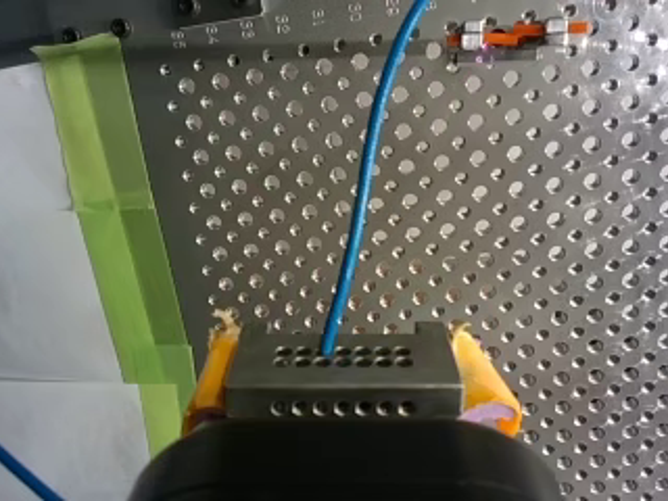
Operator: How far is the point at (x=138, y=174) from where the picture was taken? No need to be exact.
Robot: 0.38 m
Operator: Can you measure the point at (x=612, y=155) to the point at (x=138, y=174)? No need to be exact.
Robot: 0.27 m
Operator: Checking: how far is the point at (x=149, y=76) from my camera right now? No need to be exact.
Robot: 0.36 m
Operator: Hey, which is nearer the camera, the point at (x=165, y=416) or the point at (x=604, y=117)?
Robot: the point at (x=604, y=117)
